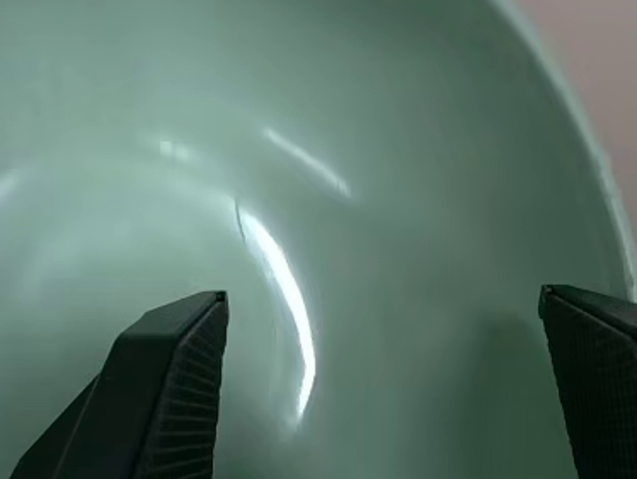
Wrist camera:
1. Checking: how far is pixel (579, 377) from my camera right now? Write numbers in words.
Nine centimetres.
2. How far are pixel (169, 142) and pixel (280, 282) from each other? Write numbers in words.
Three centimetres.
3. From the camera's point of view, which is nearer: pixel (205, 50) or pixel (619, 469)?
Pixel (619, 469).
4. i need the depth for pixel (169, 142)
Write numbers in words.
Thirteen centimetres.
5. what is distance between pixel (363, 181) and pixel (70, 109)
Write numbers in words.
Six centimetres.
